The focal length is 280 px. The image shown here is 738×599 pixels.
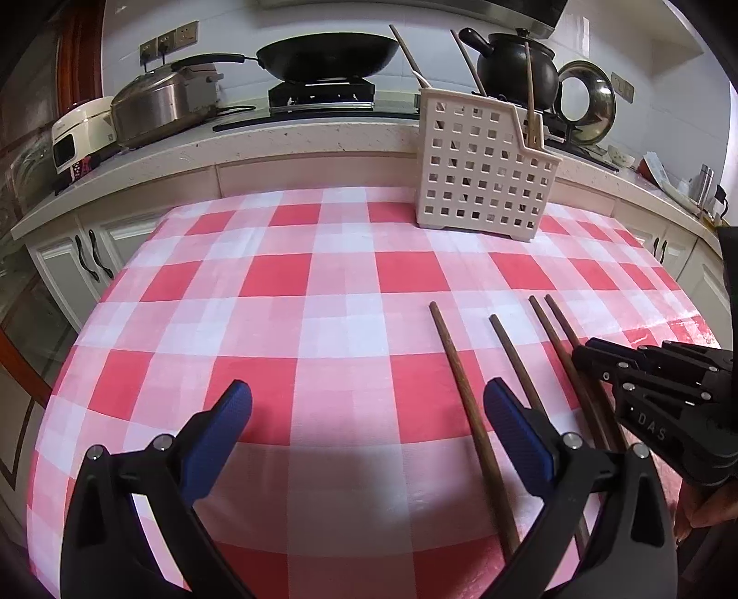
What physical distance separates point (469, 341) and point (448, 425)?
0.209 ft

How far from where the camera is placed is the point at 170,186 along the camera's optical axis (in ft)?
1.121

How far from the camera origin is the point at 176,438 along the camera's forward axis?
0.067m

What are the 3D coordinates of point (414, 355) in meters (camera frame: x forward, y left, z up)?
(0.173, -0.029, -0.032)

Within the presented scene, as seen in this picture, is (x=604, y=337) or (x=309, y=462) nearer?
(x=309, y=462)

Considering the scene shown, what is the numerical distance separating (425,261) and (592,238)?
298 mm

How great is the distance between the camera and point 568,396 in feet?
0.478

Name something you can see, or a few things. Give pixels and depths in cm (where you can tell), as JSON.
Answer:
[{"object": "stand", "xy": [586, 102]}, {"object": "black kettle", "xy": [517, 65]}, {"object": "kitchen counter", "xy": [277, 138], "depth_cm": 30.6}, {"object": "black wok", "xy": [328, 55]}, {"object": "steel pot", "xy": [157, 106]}]

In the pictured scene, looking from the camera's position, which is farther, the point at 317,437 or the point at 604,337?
the point at 604,337

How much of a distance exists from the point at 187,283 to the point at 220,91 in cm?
86.6

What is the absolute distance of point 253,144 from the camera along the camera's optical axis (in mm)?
306

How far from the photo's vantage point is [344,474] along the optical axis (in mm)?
120

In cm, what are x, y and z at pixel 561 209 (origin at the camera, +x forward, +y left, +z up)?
(38.1, -32.5, 15.8)

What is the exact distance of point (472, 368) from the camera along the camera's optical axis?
0.166 m

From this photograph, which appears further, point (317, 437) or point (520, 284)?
point (520, 284)

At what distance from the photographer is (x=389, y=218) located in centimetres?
30.8

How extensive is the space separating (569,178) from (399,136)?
29.0 cm

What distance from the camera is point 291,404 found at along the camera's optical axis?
0.482ft
